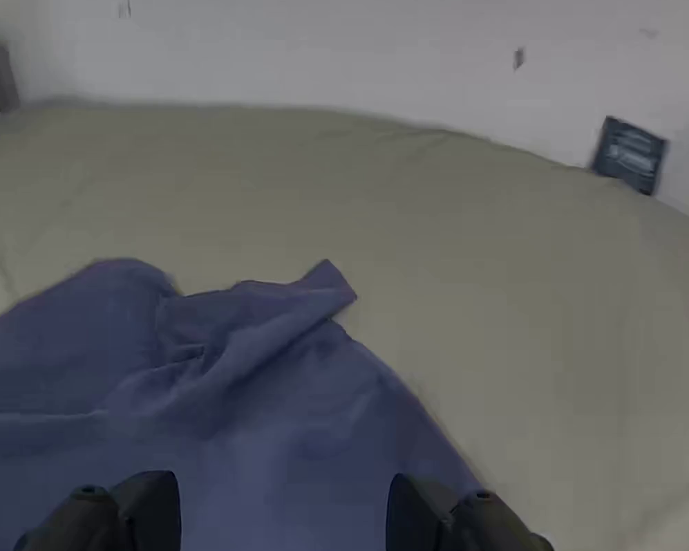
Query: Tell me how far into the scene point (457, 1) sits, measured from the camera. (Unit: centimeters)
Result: Around 65.7 centimeters.
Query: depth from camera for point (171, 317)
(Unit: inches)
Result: Around 11.4 inches.
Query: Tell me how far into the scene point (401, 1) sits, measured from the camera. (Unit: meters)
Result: Around 0.686 meters.
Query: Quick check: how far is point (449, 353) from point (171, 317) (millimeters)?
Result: Around 227 millimeters.
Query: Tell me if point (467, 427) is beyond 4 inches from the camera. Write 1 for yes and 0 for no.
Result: 1
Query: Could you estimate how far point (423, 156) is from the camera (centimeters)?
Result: Around 63.2 centimeters.
